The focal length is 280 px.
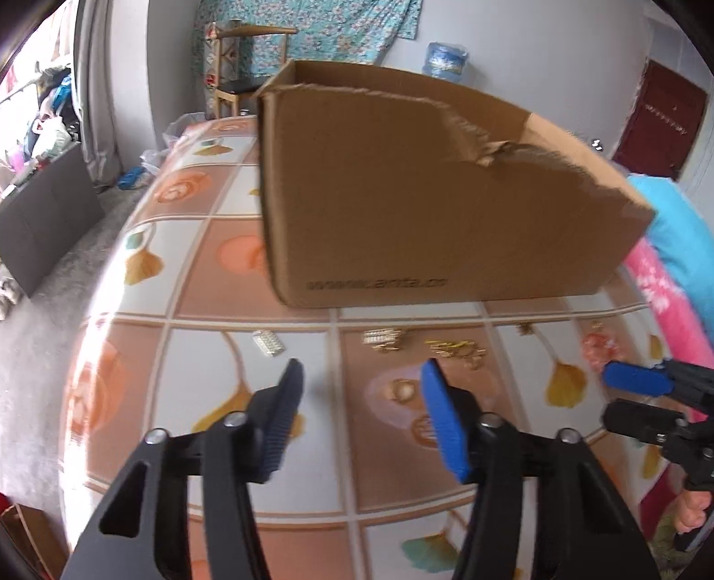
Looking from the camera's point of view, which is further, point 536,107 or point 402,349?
point 536,107

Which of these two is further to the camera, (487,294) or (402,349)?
(487,294)

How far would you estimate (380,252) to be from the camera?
0.132m

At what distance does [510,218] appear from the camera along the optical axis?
0.404 feet

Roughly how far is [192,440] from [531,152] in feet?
0.544

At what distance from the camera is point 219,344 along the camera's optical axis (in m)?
0.137

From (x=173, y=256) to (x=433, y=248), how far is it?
6.87 inches

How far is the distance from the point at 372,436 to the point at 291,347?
0.062m

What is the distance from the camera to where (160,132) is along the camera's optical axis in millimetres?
1039

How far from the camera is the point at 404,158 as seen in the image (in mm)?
94

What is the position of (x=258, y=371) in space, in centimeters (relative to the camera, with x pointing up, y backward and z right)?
(-4.1, -13.2, -5.0)

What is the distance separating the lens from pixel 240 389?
124 mm

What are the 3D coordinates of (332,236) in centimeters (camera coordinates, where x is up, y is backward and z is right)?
(2.3, -12.1, -1.1)

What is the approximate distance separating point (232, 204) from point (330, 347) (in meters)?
0.156

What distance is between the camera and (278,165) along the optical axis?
90 mm

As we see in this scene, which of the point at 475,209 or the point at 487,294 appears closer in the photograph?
the point at 475,209

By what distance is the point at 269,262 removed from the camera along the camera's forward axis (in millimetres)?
129
